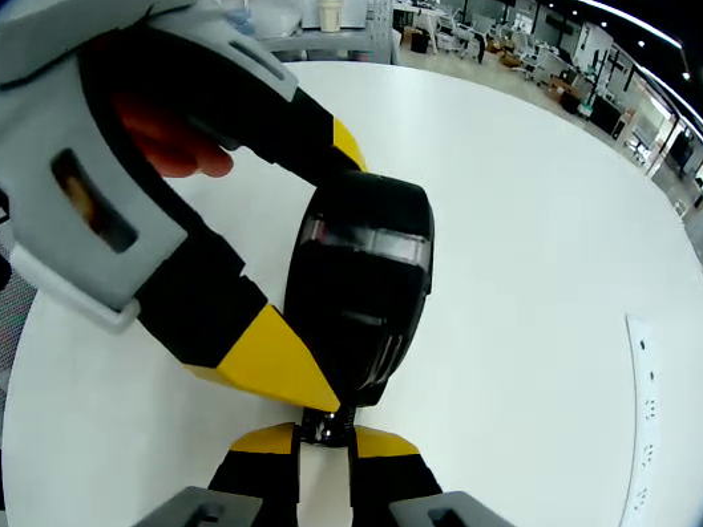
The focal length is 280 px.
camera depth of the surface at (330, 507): 9.7 centimeters.
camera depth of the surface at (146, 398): 11.7 centimeters.
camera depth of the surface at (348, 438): 10.3 centimeters.
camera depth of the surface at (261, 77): 8.2 centimeters.
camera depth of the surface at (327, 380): 8.5 centimeters.
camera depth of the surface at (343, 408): 10.8 centimeters.
